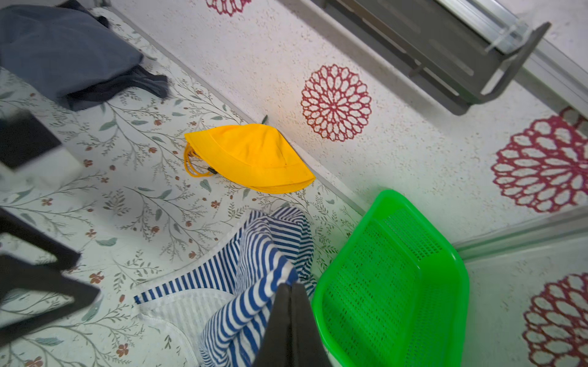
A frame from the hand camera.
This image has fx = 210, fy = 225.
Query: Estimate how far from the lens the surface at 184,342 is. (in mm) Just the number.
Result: 312
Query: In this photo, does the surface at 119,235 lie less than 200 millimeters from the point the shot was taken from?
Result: no
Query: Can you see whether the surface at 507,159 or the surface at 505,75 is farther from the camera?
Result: surface at 507,159
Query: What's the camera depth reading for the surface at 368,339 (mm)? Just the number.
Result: 411
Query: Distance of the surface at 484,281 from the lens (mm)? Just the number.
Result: 447
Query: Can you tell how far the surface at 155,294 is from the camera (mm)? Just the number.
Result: 327
